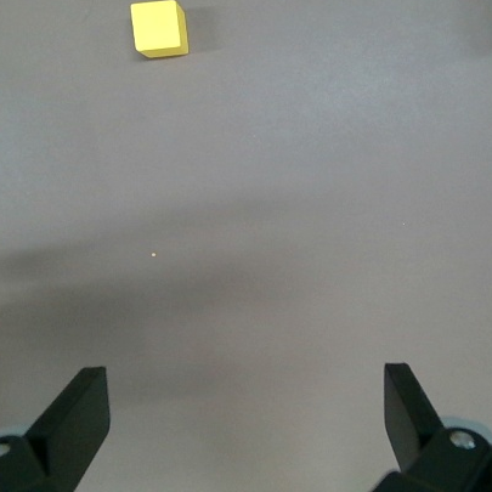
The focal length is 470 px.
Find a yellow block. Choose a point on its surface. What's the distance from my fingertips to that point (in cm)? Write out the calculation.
Where the fingertips would meet: pixel (246, 373), depth ≈ 16.4 cm
Yellow block: pixel (157, 21), depth ≈ 49.9 cm
Forward = object depth - fingertip depth = 49.9 - 16.4 = 33.5 cm
Right of the fingertips ≈ -11.7 cm
Down from the fingertips ≈ -25.3 cm
Distance = √(forward² + right² + down²) = √(33.5² + (-11.7)² + (-25.3)²) = 43.6 cm
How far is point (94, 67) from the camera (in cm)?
56.0
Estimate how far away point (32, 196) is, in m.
0.58
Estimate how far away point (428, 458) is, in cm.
10.1
